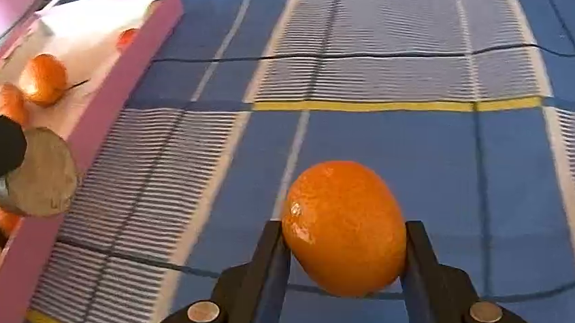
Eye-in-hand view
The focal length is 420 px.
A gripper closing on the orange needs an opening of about 30mm.
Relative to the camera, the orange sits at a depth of 99mm.
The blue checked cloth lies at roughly 219mm from the camera.
